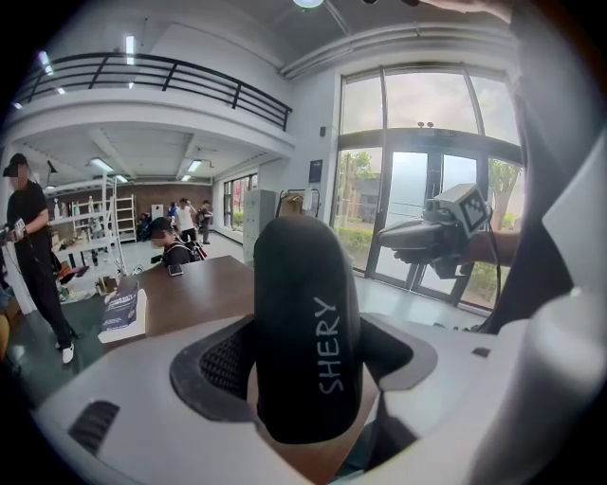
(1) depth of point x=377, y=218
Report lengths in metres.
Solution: Approximately 2.31m.
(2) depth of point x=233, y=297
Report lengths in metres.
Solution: Approximately 0.59m.
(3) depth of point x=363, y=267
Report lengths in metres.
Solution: Approximately 2.67m.
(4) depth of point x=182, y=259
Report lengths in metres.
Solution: Approximately 1.02m.
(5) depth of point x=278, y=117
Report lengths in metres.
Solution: Approximately 2.61m.
